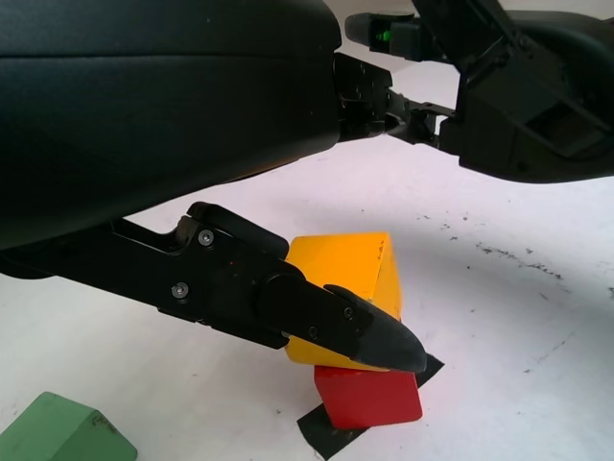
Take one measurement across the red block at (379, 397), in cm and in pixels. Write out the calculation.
Real span ≈ 4.6 cm
Endpoints: (321, 397), (418, 397)
Span in pixels = 418 - 321 = 97 px
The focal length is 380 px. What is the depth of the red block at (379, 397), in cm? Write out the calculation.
Distance = focal length · real span / span in pixels = 380 · 4.6 / 97 = 18.0 cm
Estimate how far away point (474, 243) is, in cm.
27.6
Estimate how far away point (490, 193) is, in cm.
31.6
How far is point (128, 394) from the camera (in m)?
0.236
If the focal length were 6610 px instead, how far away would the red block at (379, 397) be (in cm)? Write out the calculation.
Distance = focal length · real span / span in pixels = 6610 · 4.6 / 97 = 313.5 cm
